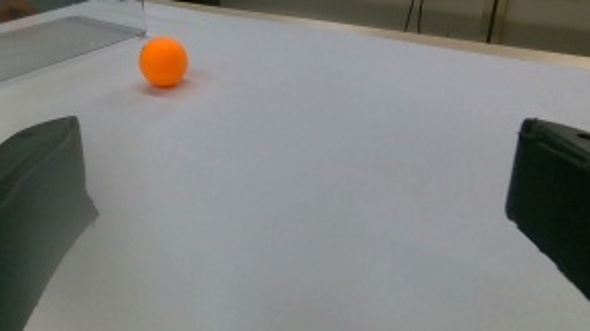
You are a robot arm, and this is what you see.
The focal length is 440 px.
To grasp the orange ping-pong ball at pixel (165, 61), the gripper must open about 37mm.
Measured from the camera, the orange ping-pong ball at pixel (165, 61) is 348mm away.
